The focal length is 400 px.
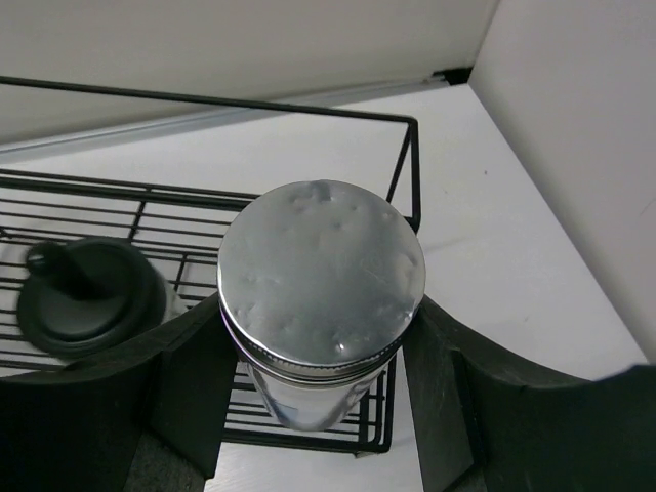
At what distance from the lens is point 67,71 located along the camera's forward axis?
0.484m

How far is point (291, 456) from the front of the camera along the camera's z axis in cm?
37.8

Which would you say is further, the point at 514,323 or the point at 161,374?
the point at 514,323

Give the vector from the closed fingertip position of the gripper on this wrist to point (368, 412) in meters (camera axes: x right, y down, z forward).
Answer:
(0.036, 0.146, 0.241)

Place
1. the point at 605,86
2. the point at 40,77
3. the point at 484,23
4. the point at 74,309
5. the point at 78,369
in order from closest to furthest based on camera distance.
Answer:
the point at 78,369 < the point at 74,309 < the point at 605,86 < the point at 40,77 < the point at 484,23

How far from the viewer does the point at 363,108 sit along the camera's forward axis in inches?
23.87

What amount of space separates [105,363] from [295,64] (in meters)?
0.570

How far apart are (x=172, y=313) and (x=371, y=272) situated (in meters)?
0.152

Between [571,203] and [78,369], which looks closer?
[78,369]

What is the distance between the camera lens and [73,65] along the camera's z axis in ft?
1.570

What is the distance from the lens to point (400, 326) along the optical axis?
10.3 cm

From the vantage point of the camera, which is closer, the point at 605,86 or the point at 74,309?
the point at 74,309

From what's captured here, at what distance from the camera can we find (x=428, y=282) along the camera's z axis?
18.72 inches

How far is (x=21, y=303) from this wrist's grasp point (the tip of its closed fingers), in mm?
145

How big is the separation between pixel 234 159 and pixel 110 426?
510mm

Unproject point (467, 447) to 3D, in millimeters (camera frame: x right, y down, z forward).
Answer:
(23, 36, 71)

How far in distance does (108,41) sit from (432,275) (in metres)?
0.471

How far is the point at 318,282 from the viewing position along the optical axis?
0.345 feet

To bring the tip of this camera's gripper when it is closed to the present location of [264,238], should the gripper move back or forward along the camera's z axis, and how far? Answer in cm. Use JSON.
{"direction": "back", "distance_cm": 3.9}

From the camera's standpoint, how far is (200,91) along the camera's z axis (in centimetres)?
56.8

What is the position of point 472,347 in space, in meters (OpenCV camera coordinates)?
(0.029, 0.023, 0.087)

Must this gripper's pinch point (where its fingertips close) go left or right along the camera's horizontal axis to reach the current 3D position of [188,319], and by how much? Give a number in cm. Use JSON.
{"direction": "left", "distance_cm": 3.4}

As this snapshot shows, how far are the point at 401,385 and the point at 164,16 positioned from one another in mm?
492

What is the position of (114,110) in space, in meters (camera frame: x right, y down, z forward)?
(-0.310, -0.185, 0.555)

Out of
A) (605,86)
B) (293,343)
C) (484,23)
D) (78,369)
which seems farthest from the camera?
(484,23)

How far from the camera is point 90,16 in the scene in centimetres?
43.7

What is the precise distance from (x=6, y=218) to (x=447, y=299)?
53.3cm
